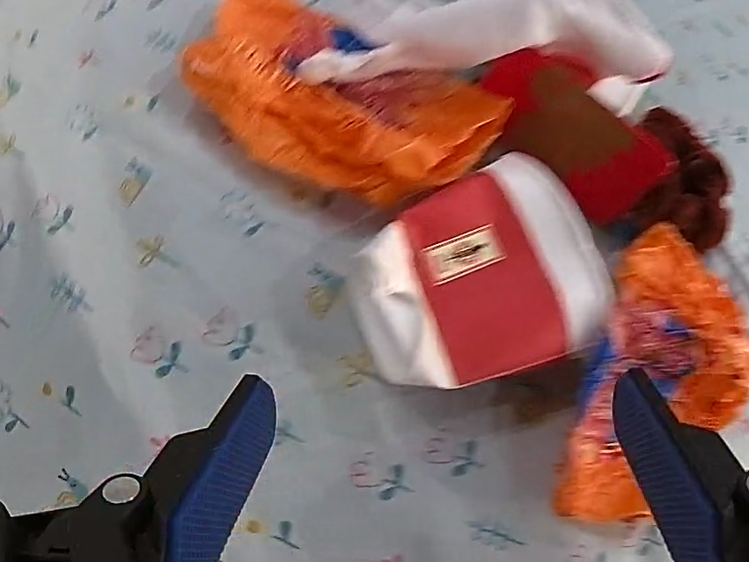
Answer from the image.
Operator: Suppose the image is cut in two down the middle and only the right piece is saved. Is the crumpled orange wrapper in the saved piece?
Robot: yes
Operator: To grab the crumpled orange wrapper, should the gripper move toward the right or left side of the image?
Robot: right
